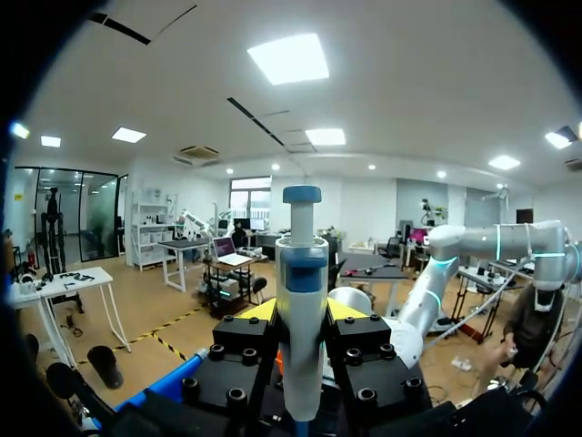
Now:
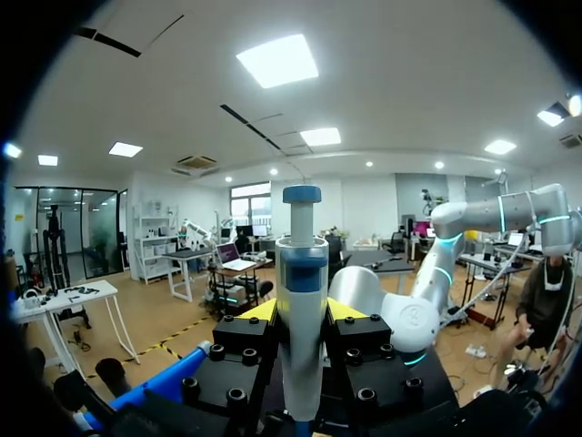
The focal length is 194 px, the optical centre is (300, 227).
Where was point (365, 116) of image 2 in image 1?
[371, 121]
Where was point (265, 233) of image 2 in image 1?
[263, 227]
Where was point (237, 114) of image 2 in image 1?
[244, 108]
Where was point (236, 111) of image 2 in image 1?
[243, 105]
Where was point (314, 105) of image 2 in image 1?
[321, 105]
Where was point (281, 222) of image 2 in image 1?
[279, 217]
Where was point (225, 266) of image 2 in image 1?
[220, 260]
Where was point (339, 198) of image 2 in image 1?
[339, 199]
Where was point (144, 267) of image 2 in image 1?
[139, 253]
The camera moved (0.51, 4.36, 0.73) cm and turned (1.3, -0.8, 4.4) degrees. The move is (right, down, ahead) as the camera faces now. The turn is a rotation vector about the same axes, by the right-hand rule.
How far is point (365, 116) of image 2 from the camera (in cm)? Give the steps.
Match in image 1: (371, 121)
Lens distortion: too large to triangulate
Estimated depth ~ 224.6 cm
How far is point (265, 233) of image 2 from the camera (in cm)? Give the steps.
Match in image 1: (263, 227)
Lens distortion: small
Without the rotation = (263, 227) rotated by (-1.3, 0.8, -4.4) degrees = (266, 234)
Parallax in x = 266 - 265 = 1 px, too small to triangulate
Estimated depth ~ 576.8 cm
